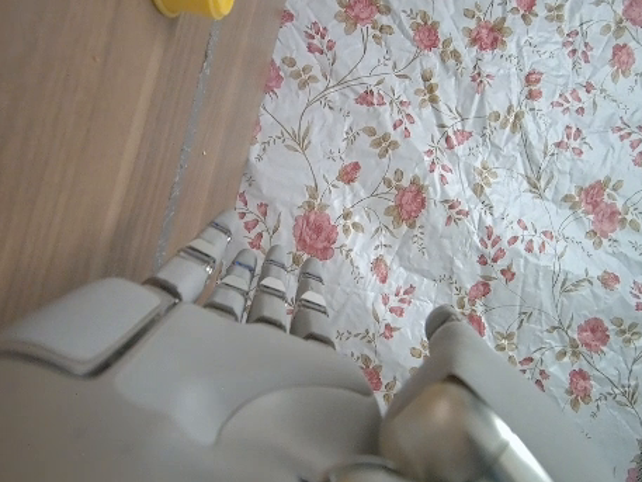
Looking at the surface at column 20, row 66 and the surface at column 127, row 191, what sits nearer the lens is the surface at column 20, row 66.
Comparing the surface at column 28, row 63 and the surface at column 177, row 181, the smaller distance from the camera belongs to the surface at column 28, row 63.
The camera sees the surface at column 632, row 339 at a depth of 23.7 inches.
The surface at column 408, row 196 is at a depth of 22.2 inches.
